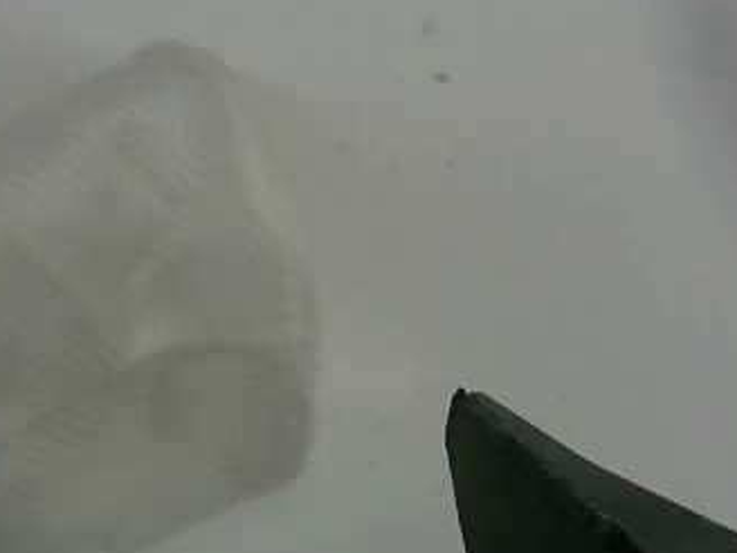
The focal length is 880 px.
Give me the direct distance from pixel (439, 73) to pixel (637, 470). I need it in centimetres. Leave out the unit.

23

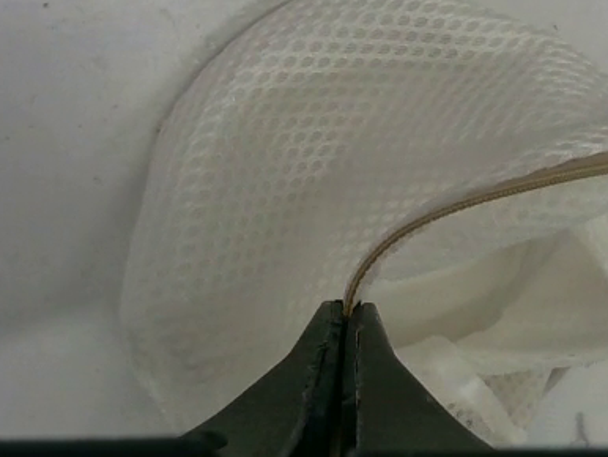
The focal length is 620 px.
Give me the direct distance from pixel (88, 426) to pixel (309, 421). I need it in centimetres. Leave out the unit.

14

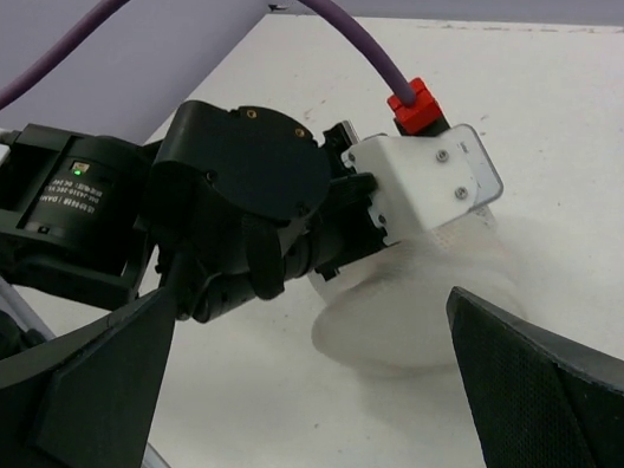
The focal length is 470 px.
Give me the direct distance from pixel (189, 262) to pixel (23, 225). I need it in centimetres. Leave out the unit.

7

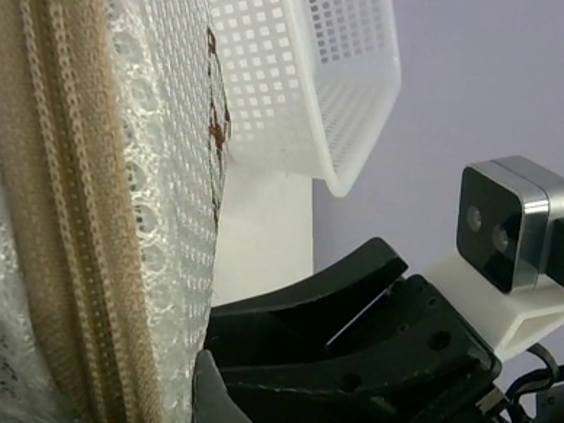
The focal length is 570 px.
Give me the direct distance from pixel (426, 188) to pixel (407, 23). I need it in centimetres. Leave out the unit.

22

